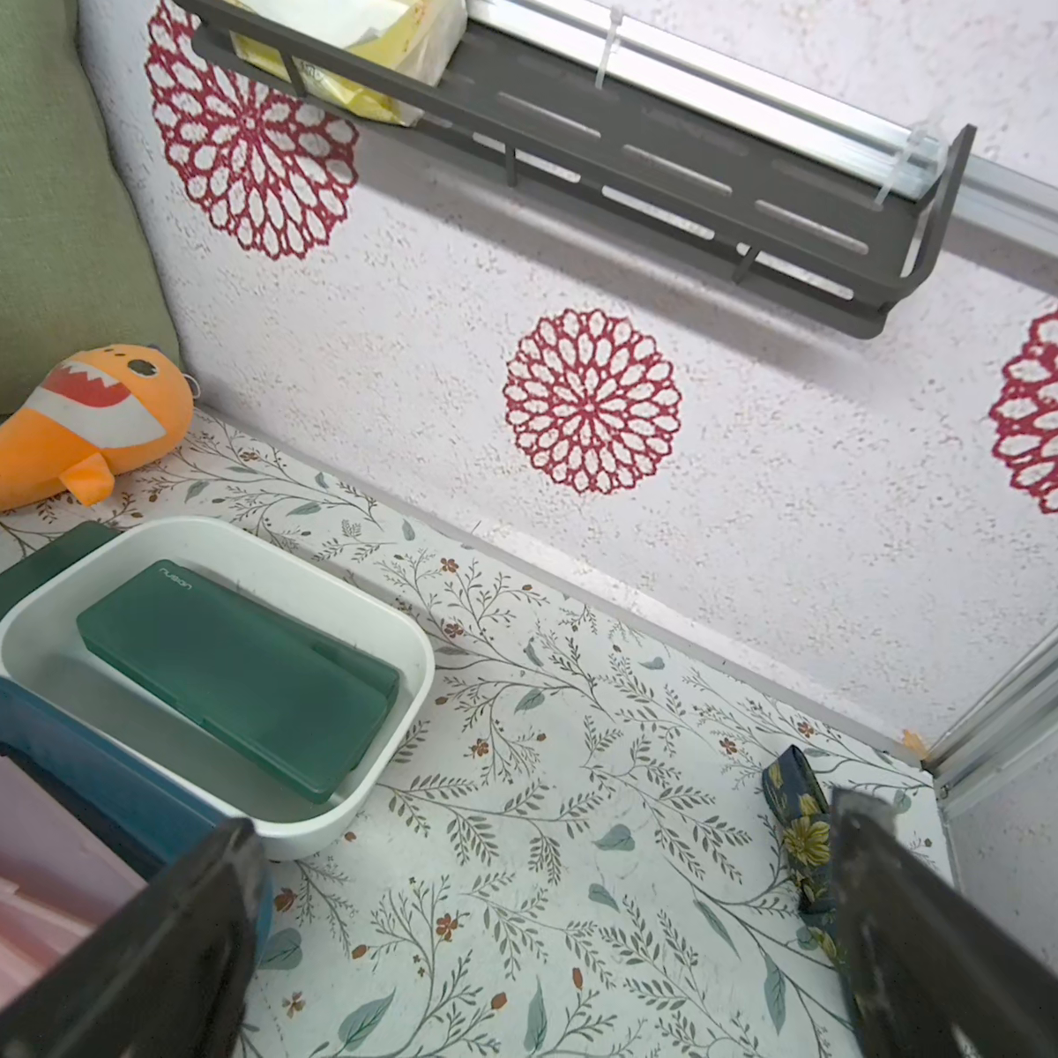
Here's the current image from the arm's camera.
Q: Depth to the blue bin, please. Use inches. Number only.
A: 13.2
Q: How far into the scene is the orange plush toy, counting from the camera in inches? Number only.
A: 19.6
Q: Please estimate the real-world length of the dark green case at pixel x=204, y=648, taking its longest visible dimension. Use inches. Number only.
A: 8.1
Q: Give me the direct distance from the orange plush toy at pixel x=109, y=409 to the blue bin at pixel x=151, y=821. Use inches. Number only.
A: 13.0
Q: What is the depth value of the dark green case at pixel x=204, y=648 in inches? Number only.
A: 15.6
